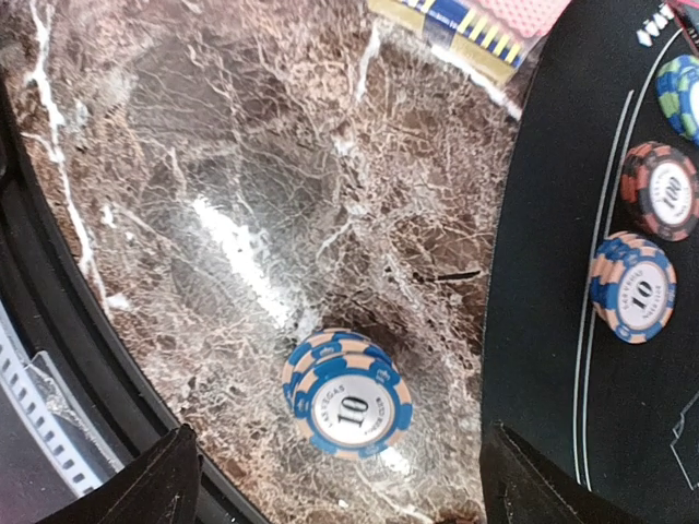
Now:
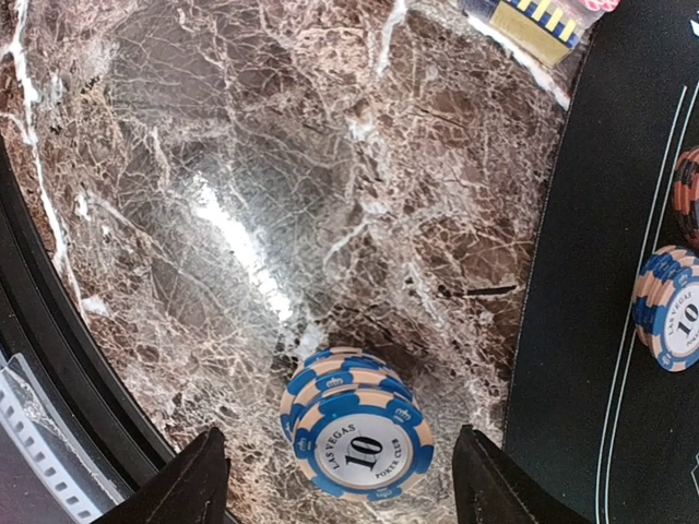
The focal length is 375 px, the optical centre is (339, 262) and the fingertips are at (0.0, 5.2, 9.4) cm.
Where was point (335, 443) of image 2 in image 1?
[328, 403]
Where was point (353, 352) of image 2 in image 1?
[343, 331]
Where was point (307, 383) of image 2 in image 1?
[304, 354]
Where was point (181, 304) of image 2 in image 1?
[197, 296]
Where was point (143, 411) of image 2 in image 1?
[160, 396]
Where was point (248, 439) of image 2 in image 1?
[255, 416]
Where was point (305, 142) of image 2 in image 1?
[299, 158]
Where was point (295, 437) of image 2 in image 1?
[295, 400]
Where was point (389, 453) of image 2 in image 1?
[374, 411]
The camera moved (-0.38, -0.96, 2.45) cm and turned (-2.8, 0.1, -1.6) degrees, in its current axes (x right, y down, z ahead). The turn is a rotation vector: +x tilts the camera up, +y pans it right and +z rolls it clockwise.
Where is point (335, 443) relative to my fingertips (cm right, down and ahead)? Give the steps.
Match in image 1: (328, 403)
Lens distortion: too large to triangulate
Depth by eye ≈ 9.5 cm
Right of the camera ≈ -0.1 cm
Down from the camera ≈ 5.0 cm
Offset = (right, down, depth) - fingertips = (-0.1, 5.0, 9.5) - (0.0, 5.2, 9.4) = (-0.1, -0.2, 0.1) cm
Is that point where the fingertips would close? yes
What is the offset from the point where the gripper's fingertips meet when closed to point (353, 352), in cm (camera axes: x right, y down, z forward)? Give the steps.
Match in image 1: (343, 331)
Lens distortion: small
Corrected for the turn = (343, 331) rotated by (2.8, -0.1, 1.6) degrees = (341, 312)
Shift in y = 312 - 352 = -40 px
Pixels from centre = 312 - 262 = 50 px
Depth = (focal length * move down - pixels from centre * move ahead) / shift = (375 * (-0.96) - 50 * 2.45) / (-40) = (-360 - 122.5) / (-40) = -482.5 / (-40) = 12.1 cm
Right of the camera = (x - centre x) * depth / focal length = (353 - 339) * 12.1 / 375 = 0.5 cm
Down from the camera = (y - centre y) * depth / focal length = (352 - 262) * 12.1 / 375 = 2.9 cm
Offset = (right, down, depth) - fingertips = (0.5, 2.9, 12.1) - (0.0, 5.2, 9.4) = (0.5, -2.3, 2.7) cm
Is that point where the fingertips would close? no
